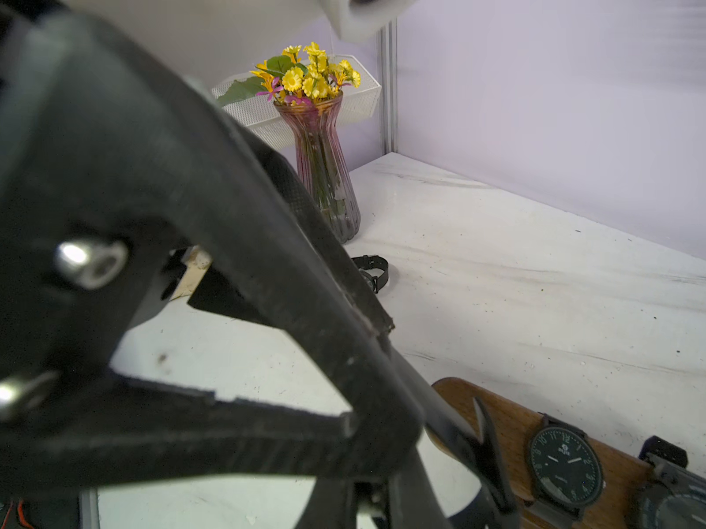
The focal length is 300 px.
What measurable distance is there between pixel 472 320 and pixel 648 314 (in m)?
0.211

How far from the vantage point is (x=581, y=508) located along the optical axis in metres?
0.163

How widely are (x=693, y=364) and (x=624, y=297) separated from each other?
91 millimetres

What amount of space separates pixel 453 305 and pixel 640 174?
354 millimetres

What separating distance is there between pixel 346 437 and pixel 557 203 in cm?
63.4

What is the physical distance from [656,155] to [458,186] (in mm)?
305

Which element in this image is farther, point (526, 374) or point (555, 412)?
point (526, 374)

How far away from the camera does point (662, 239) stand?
43.5cm

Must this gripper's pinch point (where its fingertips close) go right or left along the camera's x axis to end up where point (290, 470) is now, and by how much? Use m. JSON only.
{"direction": "left", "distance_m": 0.017}

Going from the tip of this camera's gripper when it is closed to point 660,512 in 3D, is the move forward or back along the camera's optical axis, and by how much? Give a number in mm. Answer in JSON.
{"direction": "forward", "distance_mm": 52}

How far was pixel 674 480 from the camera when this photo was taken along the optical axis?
0.153 metres

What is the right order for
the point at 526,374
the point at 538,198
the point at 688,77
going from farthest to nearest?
1. the point at 538,198
2. the point at 688,77
3. the point at 526,374

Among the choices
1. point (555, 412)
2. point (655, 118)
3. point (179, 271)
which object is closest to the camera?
point (179, 271)

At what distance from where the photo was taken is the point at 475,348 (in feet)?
1.119

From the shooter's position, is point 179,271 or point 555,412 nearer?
point 179,271

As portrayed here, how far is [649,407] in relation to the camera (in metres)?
0.272

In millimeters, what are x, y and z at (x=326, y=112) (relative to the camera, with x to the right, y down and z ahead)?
(-35, -193, 402)

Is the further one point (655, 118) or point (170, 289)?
point (655, 118)

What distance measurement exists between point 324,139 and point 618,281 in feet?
1.467

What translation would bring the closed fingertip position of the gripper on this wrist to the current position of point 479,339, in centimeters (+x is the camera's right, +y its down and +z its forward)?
(14.7, 3.5, 25.3)

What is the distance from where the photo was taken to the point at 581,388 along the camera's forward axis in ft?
0.961

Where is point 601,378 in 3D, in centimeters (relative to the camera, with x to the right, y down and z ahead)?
(26.0, 11.1, 29.8)

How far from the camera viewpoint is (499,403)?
0.210 metres

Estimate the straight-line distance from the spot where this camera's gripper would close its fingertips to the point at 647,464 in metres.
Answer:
0.201

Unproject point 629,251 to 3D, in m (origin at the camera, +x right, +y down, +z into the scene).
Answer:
(0.415, -0.019, 0.422)

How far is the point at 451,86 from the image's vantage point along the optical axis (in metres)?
0.613

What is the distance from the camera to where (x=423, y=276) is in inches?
17.26
